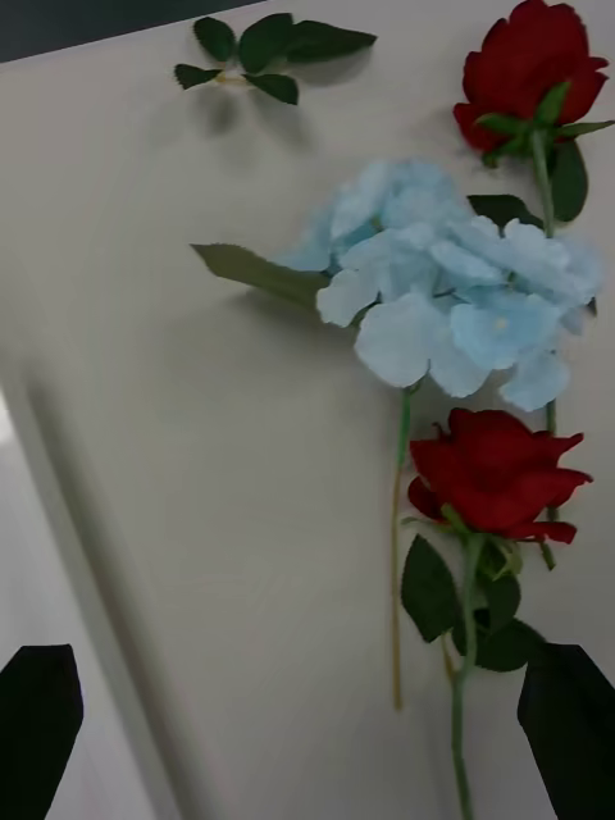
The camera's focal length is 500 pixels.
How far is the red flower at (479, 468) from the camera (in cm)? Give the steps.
True size ≈ 8.1 cm
Opposite edges: (411, 452), (573, 491)
Size in pixels = √((573 − 411)² + (491 − 452)²) = 167 px
Distance = focal length × true size / size in pixels = 500 × 8.1 / 167 = 24.3 cm
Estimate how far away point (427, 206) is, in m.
0.233
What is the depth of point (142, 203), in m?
0.315
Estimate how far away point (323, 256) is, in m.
0.244
